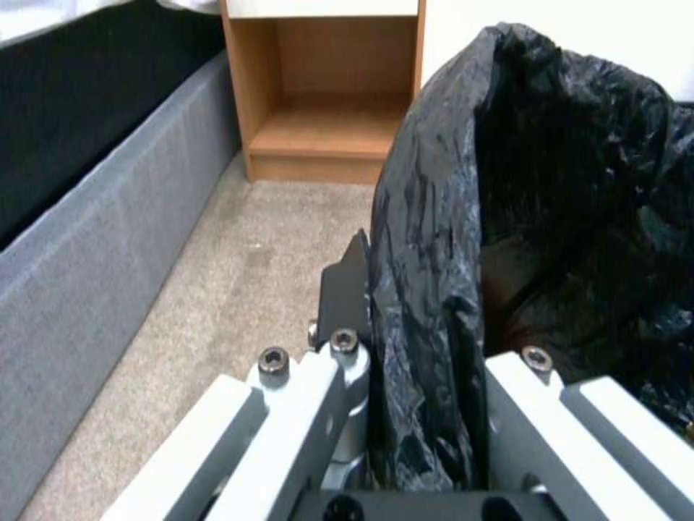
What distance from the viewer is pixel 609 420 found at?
0.078m

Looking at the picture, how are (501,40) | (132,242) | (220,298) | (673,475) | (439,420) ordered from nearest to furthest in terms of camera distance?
(673,475) → (439,420) → (501,40) → (132,242) → (220,298)

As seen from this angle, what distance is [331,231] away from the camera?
718 millimetres

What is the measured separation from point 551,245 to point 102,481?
0.502 m

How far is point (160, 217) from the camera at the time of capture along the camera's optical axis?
60.4 cm

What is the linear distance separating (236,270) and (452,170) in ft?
1.940

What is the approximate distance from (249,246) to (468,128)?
2.052ft

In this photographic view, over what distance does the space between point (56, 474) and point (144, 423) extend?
9.8 cm

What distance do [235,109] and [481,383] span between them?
92.9cm

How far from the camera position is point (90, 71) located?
49.7 centimetres

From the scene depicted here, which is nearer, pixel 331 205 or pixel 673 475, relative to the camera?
pixel 673 475

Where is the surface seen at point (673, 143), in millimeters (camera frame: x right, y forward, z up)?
(153, 165, 41)

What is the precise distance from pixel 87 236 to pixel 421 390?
1.676 feet

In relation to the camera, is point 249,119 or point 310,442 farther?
point 249,119

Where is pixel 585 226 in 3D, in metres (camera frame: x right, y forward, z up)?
(0.128, 0.188, 0.014)

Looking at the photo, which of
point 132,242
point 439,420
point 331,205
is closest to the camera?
point 439,420

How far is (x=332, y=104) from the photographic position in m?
0.961

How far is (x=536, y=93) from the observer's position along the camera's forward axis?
0.506ft

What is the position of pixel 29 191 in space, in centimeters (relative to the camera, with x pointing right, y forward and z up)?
(-38.3, 42.2, 6.2)

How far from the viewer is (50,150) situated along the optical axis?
1.463ft

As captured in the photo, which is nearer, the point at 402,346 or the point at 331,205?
the point at 402,346

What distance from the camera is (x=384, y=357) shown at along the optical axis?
0.099 m

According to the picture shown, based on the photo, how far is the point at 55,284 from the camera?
1.360 feet
